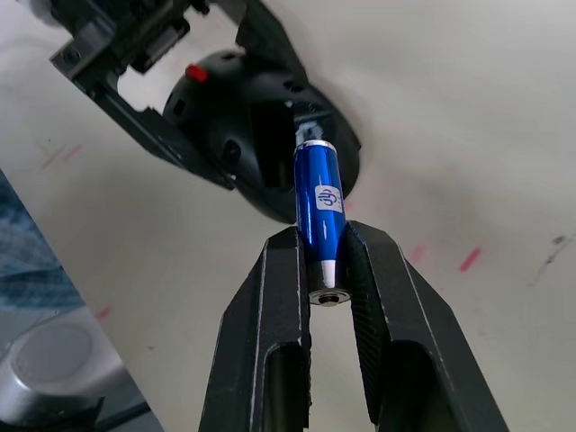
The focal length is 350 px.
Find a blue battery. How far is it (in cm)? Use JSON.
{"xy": [320, 215], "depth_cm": 9.6}
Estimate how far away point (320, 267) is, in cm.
8.8
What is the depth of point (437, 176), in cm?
15.4
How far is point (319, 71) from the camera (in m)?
0.191
